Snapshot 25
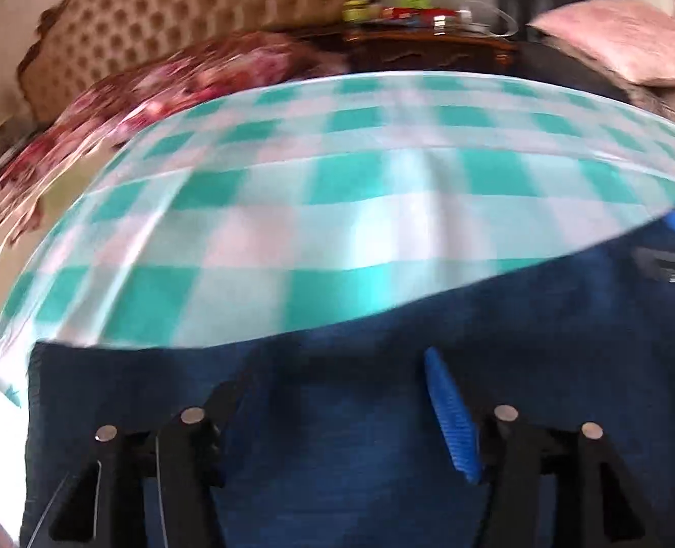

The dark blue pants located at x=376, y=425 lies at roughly 10.5 cm from the camera.
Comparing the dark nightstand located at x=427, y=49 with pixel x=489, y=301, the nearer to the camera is pixel x=489, y=301.
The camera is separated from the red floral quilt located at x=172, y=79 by 74.1 cm.
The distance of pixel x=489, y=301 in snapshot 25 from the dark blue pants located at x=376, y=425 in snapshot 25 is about 7.2 cm.
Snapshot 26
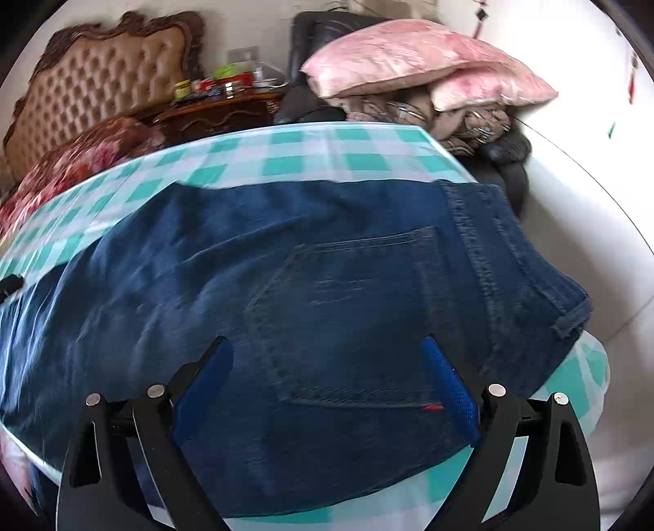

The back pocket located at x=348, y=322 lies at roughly 15.1 cm from the camera.
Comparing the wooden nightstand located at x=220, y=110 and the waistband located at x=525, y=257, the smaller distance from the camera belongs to the waistband.
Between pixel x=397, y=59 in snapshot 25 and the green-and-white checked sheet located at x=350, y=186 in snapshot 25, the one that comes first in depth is the green-and-white checked sheet located at x=350, y=186 in snapshot 25.
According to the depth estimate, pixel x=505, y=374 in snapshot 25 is 10.7 cm from the camera.
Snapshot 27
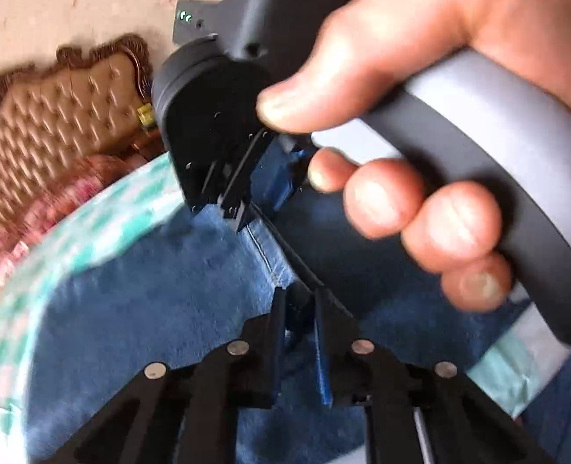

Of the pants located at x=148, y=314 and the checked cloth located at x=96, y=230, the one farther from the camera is the checked cloth.
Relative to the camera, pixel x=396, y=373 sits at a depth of 6.5 cm.
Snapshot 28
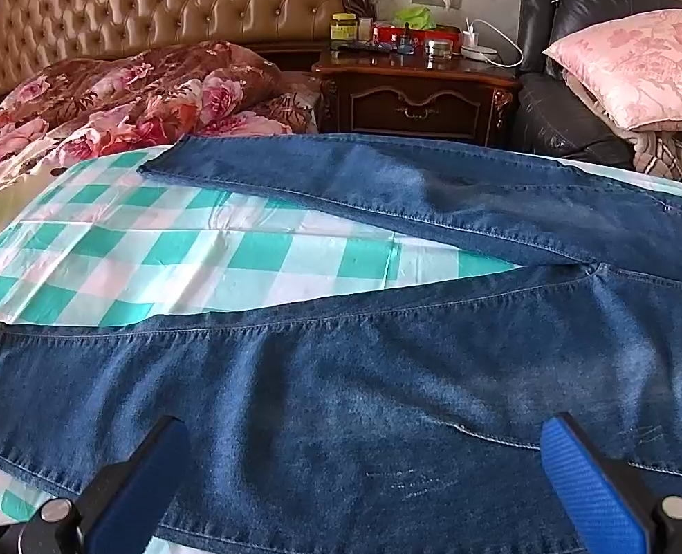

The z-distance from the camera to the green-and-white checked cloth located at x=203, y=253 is 44.5 cm.
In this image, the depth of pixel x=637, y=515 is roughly 5.6 cm.
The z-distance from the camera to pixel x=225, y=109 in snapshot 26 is 81.7 cm.
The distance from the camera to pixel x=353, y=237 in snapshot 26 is 19.0 cm.
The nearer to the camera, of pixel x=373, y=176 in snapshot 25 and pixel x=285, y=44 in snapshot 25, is pixel x=373, y=176 in snapshot 25.
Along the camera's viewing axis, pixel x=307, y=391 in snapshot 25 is 11.7 cm out.
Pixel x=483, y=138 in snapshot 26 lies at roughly 61.7 cm from the camera.
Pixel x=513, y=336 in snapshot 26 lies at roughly 13.3 cm from the camera.
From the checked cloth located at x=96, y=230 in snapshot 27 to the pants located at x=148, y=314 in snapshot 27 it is 30.5 cm.
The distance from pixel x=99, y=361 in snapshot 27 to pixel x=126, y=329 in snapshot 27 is 3.7 cm.
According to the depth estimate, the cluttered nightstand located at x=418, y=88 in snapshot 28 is 108.9 cm from the camera.
